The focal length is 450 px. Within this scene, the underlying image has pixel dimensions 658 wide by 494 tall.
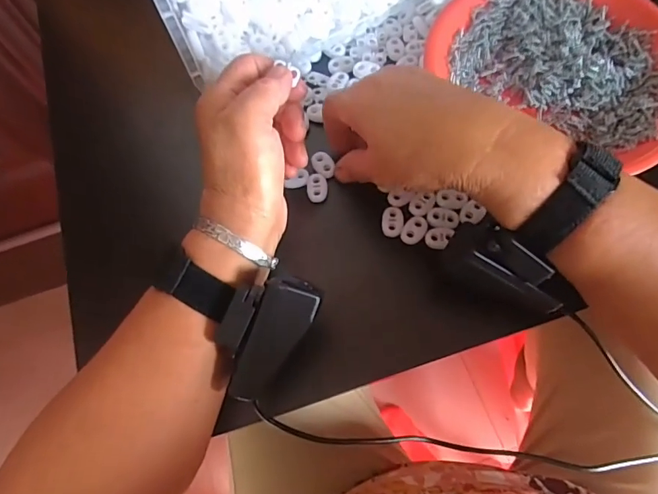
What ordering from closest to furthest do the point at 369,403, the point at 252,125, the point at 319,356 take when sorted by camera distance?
the point at 252,125, the point at 319,356, the point at 369,403

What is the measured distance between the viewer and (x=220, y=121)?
0.247 meters

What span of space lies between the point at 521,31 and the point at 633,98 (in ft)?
0.327

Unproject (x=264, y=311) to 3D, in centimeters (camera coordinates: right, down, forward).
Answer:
(-3.5, 3.5, 24.2)

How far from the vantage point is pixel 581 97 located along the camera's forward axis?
0.344 meters

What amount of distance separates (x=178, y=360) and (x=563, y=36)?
1.201ft

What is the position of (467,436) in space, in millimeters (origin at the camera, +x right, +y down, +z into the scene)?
(300, 410, 973)

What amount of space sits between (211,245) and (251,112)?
76 mm

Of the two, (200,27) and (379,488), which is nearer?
(200,27)

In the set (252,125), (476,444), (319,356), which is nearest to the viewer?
(252,125)

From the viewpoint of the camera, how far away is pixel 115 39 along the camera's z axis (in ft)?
1.747

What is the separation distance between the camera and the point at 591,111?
0.341m

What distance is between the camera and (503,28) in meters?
0.367

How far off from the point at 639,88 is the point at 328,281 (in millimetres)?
277

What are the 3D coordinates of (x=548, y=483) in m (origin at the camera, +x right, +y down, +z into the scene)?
(0.173, 0.186, 0.354)

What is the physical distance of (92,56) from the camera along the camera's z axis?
0.517m

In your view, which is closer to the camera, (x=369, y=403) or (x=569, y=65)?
(x=569, y=65)

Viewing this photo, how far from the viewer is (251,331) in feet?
0.794

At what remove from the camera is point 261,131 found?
0.246 metres

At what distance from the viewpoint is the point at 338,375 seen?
1.024 feet

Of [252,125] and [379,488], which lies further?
[379,488]

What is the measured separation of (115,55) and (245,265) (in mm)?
428

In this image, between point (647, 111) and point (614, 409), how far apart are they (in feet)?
0.799
